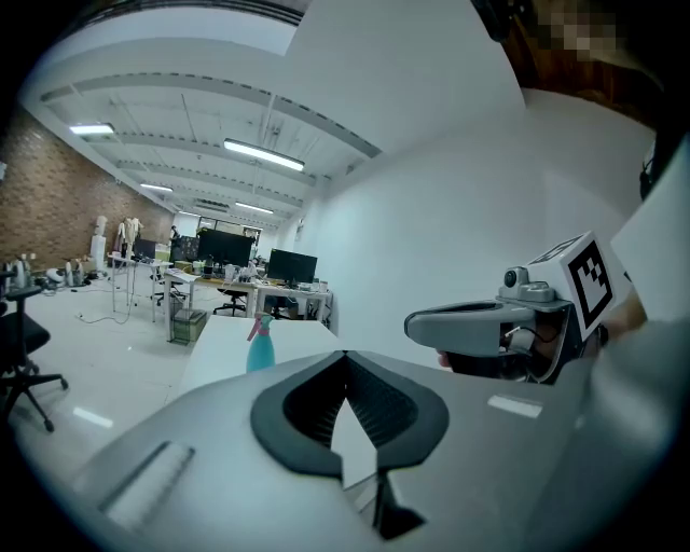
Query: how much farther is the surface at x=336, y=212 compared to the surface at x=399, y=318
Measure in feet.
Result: 4 ft
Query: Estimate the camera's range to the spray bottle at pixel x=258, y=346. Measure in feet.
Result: 1 ft
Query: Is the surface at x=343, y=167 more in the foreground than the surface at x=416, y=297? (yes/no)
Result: no
